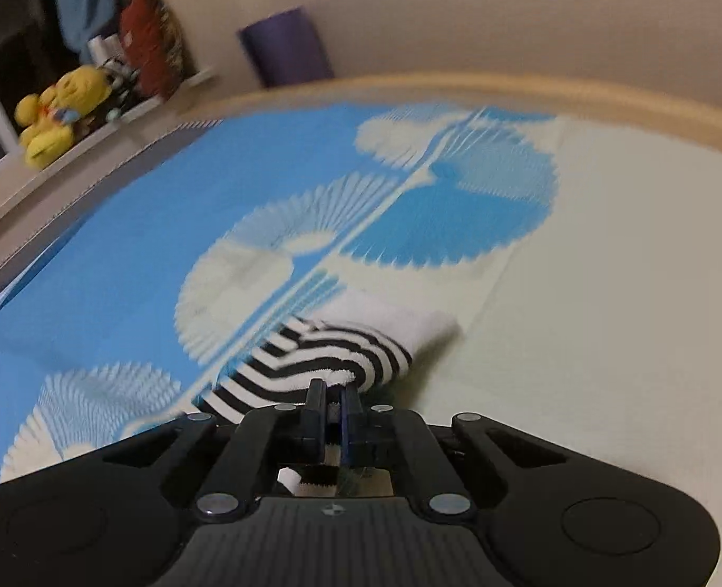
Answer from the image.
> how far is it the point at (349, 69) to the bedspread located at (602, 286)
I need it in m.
approx 1.058 metres
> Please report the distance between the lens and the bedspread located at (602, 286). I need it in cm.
About 24.6 centimetres.
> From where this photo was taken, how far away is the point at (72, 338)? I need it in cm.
38.4 centimetres.
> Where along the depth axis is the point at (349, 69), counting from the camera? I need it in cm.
About 104.6 centimetres from the camera.
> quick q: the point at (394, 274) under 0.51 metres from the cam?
yes
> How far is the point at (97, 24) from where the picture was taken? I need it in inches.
Maybe 41.5 inches.
